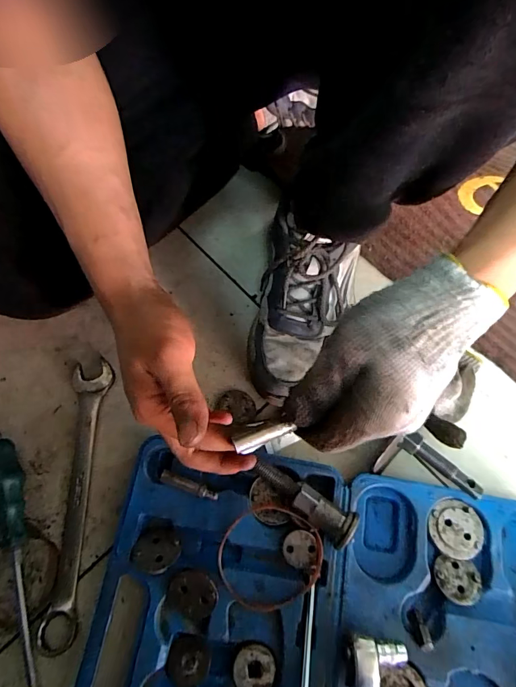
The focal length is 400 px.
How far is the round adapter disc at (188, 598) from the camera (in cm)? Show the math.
Opposite edges: (192, 569), (192, 621)
Real size across the view ≈ 4.3 cm
Size in the image = 621 - 569 = 52 px
Depth = focal length * real size / size in the image = 400 * 4.3 / 52 = 33.1 cm
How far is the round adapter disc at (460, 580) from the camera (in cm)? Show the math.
Opposite edges: (460, 560), (460, 605)
Real size across the view ≈ 4.1 cm
Size in the image = 605 - 560 = 45 px
Depth = focal length * real size / size in the image = 400 * 4.1 / 45 = 36.4 cm
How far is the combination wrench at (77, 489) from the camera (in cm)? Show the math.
Opposite edges: (100, 357), (56, 656)
Real size across the view ≈ 28.9 cm
Size in the image = sqrt((100 - 56)^2 + (656 - 357)^2) = 302 px
Depth = focal length * real size / size in the image = 400 * 28.9 / 302 = 38.3 cm
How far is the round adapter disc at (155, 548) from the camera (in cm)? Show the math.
Opposite edges: (131, 551), (181, 551)
Real size across the view ≈ 4.4 cm
Size in the image = 181 - 131 = 50 px
Depth = focal length * real size / size in the image = 400 * 4.4 / 50 = 35.2 cm
